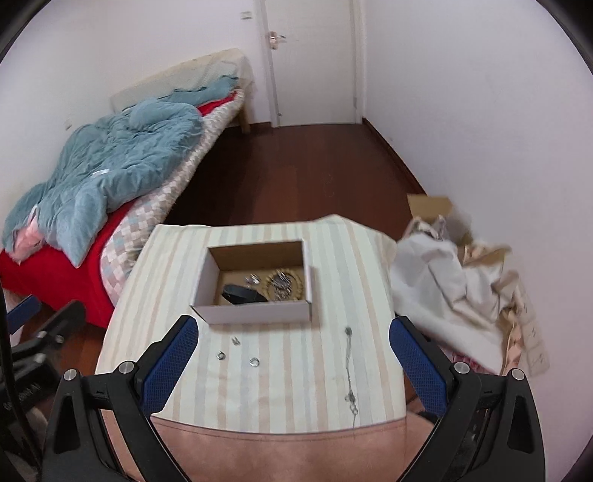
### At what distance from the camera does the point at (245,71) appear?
around 1.708m

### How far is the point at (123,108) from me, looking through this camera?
around 1.731m

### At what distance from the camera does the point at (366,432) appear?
around 0.230m

